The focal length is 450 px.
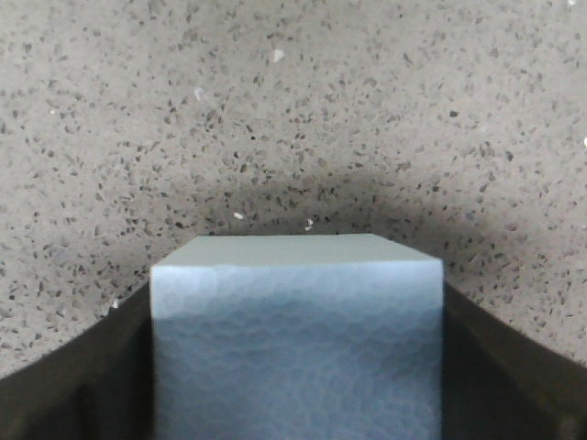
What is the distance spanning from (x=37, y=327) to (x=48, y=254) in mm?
24

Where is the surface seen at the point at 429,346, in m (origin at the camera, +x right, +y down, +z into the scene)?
(0.028, 0.030, 0.094)

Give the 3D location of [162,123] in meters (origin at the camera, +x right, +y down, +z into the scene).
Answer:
(-0.043, -0.025, 0.149)

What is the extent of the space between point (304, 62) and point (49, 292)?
11.3 cm

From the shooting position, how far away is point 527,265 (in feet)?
0.52

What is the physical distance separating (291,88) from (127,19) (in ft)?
0.19

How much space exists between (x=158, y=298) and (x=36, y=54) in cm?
10.4

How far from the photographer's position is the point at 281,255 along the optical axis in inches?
4.13

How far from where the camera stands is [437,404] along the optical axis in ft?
0.31

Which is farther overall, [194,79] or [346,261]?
[194,79]

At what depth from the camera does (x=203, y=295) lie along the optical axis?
0.294ft

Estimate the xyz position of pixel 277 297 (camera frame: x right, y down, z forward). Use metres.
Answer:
(-0.003, 0.020, 0.090)

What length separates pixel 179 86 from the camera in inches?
5.89

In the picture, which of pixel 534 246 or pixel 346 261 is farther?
pixel 534 246

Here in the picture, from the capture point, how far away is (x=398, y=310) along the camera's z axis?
9.3 centimetres

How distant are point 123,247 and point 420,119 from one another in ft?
0.36

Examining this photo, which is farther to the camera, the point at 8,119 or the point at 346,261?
the point at 8,119

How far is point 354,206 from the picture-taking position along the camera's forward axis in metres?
0.15

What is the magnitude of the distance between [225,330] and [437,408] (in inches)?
1.85

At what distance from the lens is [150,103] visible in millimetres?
149

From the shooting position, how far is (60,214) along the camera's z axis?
0.482 ft
